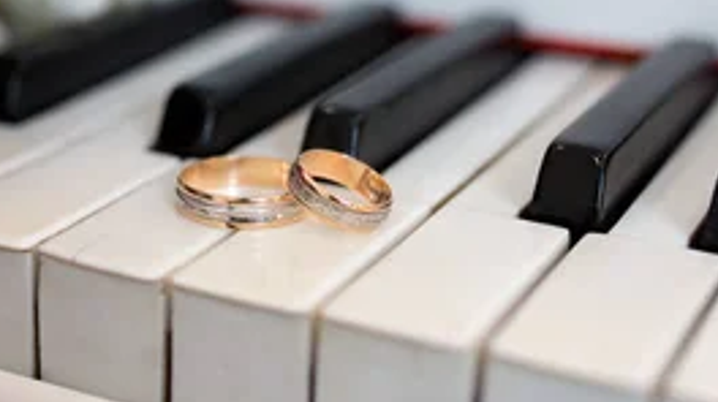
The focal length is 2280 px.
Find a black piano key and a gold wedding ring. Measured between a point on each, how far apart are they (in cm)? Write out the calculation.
Black piano key: at (273, 80), depth ≈ 44.7 cm
Gold wedding ring: at (237, 191), depth ≈ 40.5 cm
Difference in the image plane ≈ 2.0 cm
Depth difference = 44.7 - 40.5 = 4.2 cm
Distance = sqrt(difference in the image plane^2 + depth difference^2) = sqrt(2.0^2 + 4.2^2) = 4.7 cm
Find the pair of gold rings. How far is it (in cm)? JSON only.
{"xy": [284, 191], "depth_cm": 40.0}
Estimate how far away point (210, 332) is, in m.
0.359
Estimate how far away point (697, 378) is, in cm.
33.4
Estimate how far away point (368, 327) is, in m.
0.347
